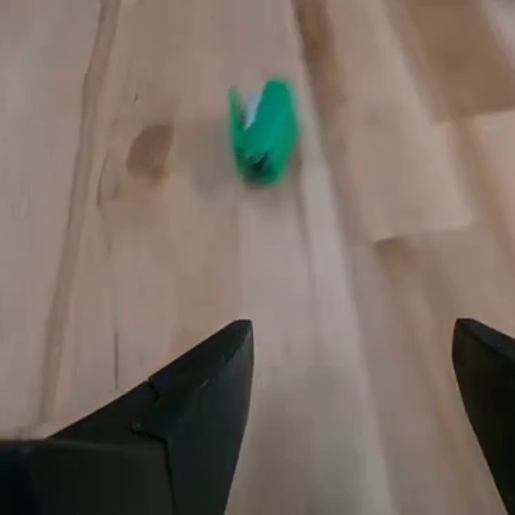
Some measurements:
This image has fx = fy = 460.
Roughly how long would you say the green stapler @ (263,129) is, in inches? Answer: 1.5 inches
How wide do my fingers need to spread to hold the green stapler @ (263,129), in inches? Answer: 1.1 inches
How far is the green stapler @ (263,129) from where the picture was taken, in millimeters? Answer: 165 millimeters
